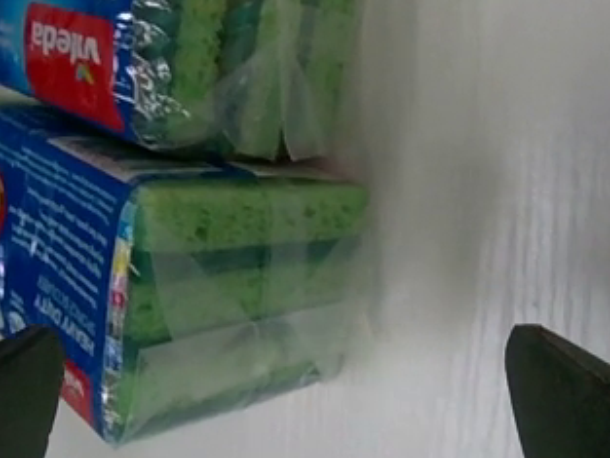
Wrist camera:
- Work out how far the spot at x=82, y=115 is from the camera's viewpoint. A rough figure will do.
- 20 cm
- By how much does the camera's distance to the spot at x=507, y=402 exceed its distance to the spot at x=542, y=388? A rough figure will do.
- 5 cm
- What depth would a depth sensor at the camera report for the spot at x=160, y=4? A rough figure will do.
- 17 cm
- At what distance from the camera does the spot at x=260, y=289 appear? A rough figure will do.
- 19 cm
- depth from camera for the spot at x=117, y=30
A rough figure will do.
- 17 cm
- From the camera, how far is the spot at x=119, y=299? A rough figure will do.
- 17 cm
